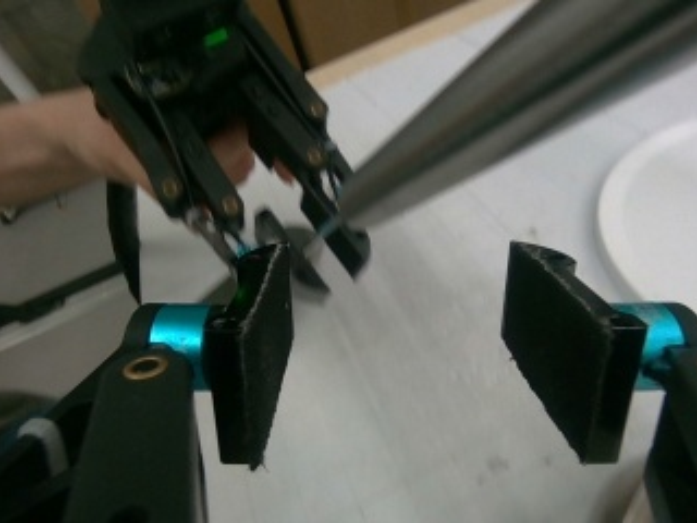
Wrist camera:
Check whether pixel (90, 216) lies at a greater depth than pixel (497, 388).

Yes.

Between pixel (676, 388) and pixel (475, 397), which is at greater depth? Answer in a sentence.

The farther one is pixel (475, 397).

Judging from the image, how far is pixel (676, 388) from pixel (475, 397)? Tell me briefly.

176 mm

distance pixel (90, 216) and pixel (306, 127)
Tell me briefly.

Approximately 1826 mm.

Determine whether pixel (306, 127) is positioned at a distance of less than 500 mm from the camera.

Yes.

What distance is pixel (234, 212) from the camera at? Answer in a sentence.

I'd say 178 mm.

